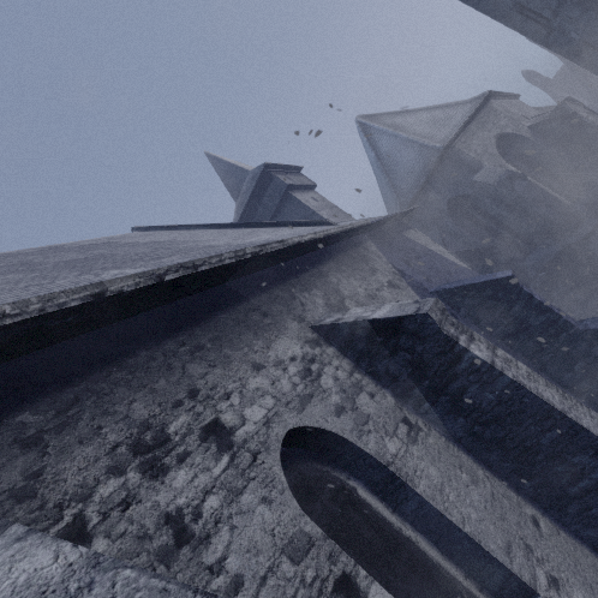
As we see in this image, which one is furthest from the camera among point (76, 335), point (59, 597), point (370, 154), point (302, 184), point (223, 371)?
point (302, 184)

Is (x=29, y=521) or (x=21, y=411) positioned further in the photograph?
(x=21, y=411)

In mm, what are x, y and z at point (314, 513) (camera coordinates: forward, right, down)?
(3419, 139, 1947)

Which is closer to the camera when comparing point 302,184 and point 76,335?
point 76,335

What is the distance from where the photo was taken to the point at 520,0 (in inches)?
333

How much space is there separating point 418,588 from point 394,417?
163 cm

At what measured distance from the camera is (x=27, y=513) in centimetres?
218

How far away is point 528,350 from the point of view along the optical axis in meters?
7.91

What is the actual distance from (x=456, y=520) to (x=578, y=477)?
160 centimetres

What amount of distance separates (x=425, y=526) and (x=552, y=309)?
5.78 metres

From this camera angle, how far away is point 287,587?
2.48 metres

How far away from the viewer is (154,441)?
2864mm

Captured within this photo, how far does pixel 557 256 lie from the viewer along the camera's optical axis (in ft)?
43.5

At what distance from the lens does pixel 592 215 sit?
41.9 feet

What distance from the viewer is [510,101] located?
18230 millimetres

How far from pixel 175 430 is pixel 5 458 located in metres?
1.06

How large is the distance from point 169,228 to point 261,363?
9.31 metres

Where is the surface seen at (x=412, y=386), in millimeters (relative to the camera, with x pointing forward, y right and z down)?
(4660, 1396, 1075)

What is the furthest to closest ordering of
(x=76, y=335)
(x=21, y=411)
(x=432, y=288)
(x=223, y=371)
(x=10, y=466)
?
1. (x=432, y=288)
2. (x=223, y=371)
3. (x=76, y=335)
4. (x=21, y=411)
5. (x=10, y=466)

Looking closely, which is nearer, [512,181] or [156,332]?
[156,332]

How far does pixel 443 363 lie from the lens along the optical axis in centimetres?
441

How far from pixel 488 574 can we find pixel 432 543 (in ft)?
1.77

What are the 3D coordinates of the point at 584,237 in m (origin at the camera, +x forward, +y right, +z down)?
(11.71, 8.76, -1.88)
